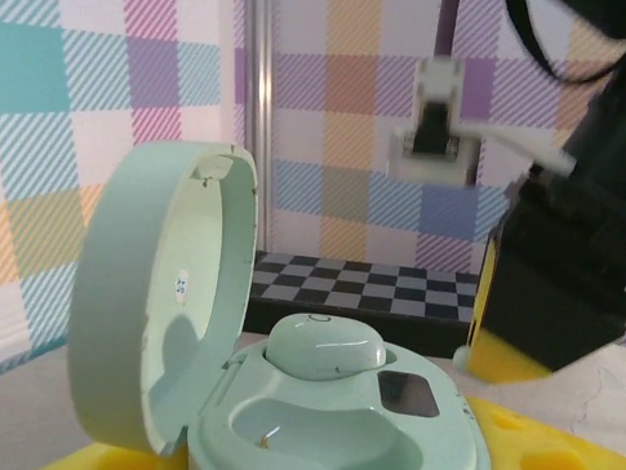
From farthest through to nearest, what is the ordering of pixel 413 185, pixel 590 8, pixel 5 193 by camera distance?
1. pixel 413 185
2. pixel 5 193
3. pixel 590 8

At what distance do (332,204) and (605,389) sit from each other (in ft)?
1.621

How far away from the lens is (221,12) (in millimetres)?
780

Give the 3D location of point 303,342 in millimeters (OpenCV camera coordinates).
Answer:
(-1, 17, 78)

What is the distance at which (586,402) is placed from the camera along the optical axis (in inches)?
19.55

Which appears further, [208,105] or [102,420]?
[208,105]

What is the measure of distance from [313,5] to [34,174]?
1.586 ft

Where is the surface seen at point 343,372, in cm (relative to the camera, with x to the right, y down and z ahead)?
(0.5, 2.1, 7.6)

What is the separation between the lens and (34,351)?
593mm

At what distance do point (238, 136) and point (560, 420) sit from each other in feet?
2.103

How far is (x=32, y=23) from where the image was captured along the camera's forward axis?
537 mm

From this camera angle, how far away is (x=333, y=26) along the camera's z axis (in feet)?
2.589

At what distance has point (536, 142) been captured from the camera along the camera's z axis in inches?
8.04

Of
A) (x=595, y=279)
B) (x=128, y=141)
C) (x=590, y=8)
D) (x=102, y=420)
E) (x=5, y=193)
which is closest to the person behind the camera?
(x=102, y=420)

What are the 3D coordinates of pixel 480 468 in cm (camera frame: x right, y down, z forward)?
(2.0, 2.7, 5.8)

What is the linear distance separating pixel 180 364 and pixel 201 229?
22 mm

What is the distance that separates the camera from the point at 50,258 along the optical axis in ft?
1.952

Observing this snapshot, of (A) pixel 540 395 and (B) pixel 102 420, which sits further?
(A) pixel 540 395

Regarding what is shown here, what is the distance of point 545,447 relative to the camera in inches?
2.60

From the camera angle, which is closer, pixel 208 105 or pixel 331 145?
pixel 208 105

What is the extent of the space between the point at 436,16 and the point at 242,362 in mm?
737

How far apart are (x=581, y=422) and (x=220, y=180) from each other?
0.501m

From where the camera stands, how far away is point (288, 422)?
0.205ft
